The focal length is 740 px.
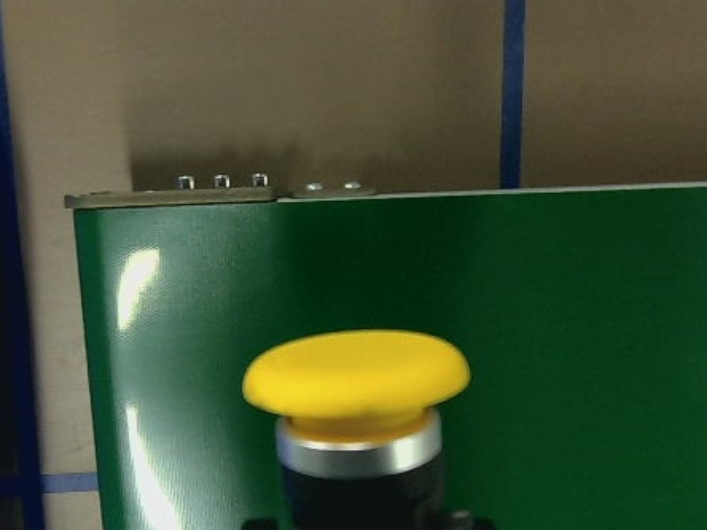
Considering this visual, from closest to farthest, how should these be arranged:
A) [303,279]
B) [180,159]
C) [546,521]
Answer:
1. [303,279]
2. [546,521]
3. [180,159]

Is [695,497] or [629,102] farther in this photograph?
[629,102]

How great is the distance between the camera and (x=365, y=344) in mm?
153

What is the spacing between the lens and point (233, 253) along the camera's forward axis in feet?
0.942

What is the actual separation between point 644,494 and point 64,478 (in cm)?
27.3

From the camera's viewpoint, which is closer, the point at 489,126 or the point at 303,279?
the point at 303,279

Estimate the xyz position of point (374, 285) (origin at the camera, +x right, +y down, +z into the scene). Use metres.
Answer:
(0.008, 0.008, 0.294)

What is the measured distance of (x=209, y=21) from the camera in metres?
0.340

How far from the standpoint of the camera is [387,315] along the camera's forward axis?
29.6 centimetres

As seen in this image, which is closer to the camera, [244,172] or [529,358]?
[529,358]

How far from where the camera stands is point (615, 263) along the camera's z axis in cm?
30.2

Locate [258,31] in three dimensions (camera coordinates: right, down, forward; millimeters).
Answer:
(-44, -108, 343)

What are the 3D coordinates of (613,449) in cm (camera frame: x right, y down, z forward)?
(10.9, 7.8, 31.2)

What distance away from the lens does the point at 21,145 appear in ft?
1.115

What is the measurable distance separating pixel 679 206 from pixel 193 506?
0.757 ft

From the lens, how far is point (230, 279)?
0.947ft

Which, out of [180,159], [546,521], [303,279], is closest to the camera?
[303,279]

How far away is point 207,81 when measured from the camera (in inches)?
13.53

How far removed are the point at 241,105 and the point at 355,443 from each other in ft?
0.809

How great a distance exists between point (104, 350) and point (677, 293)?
23.2cm

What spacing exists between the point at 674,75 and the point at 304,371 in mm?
298

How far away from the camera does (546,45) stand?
0.356 metres

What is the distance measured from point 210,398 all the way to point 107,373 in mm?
42
